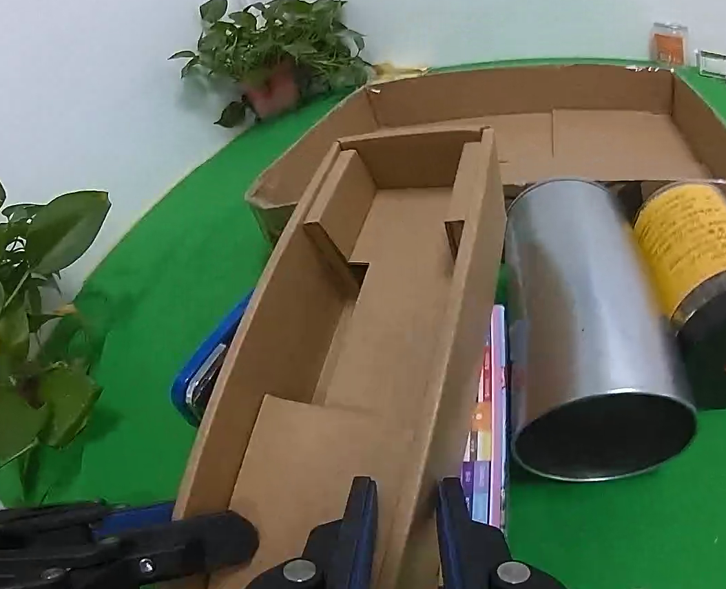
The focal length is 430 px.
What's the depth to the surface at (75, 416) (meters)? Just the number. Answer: 0.344
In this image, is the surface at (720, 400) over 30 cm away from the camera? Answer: no
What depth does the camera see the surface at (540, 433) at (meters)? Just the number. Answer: 0.183
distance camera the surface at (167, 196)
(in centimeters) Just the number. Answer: 92.4
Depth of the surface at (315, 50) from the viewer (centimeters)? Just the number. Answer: 99.8
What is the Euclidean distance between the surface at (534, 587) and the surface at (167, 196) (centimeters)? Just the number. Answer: 104.0
